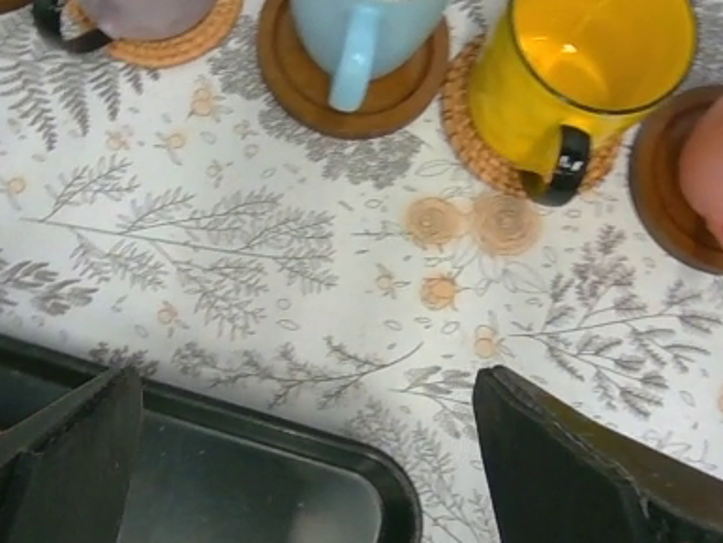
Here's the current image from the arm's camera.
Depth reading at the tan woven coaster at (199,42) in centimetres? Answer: 40.4 centimetres.
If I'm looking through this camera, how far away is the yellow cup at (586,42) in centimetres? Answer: 41.0 centimetres.
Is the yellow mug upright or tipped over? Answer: The yellow mug is upright.
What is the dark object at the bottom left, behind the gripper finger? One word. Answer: Tray
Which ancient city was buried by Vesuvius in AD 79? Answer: Pompeii was buried when Vesuvius erupted in AD 79.
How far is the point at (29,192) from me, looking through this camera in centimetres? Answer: 38.2 centimetres.
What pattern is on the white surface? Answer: It has a print of grey leafy branches and small orange flowers.
